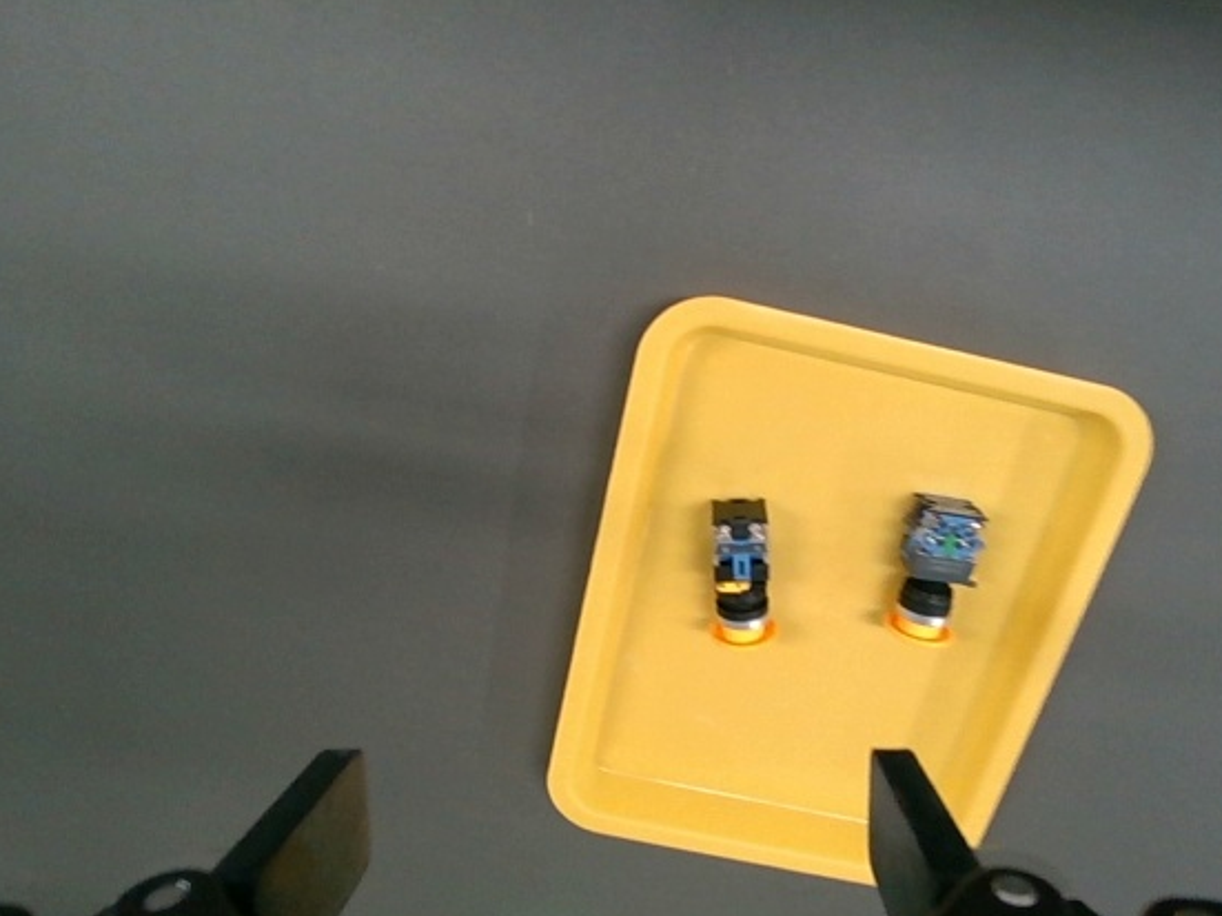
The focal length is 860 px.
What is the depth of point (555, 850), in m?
0.571
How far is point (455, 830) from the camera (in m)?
0.567
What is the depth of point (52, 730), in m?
0.550
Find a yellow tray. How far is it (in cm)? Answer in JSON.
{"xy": [699, 741], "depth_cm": 53.6}
